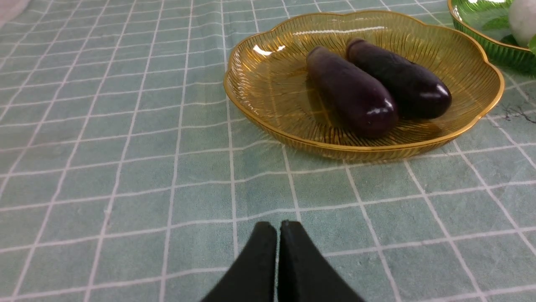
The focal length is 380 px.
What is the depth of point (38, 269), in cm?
25.6
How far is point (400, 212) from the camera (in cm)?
27.1
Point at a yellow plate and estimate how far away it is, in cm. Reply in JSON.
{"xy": [268, 79], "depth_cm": 41.1}
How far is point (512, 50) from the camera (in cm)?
36.3
